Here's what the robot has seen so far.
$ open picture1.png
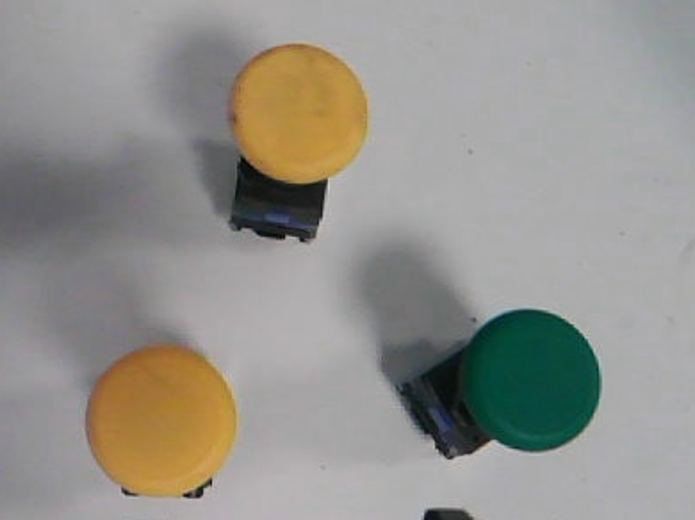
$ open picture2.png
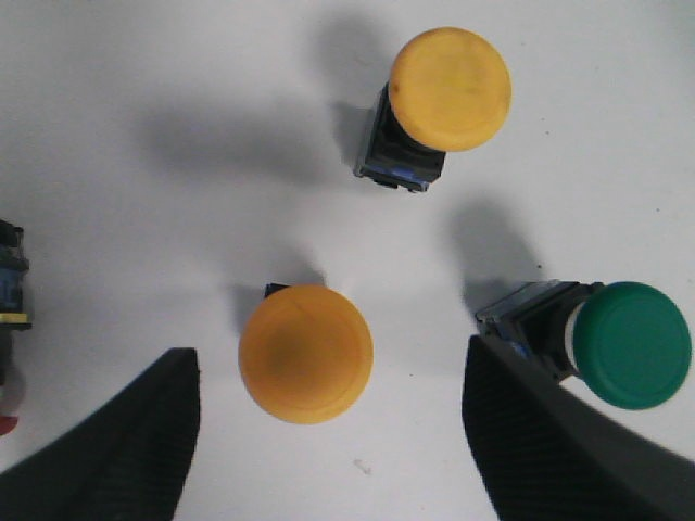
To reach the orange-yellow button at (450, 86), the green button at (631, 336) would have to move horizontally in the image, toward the left.
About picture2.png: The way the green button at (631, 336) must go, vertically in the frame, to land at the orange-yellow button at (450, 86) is up.
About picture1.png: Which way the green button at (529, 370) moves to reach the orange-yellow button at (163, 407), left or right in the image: left.
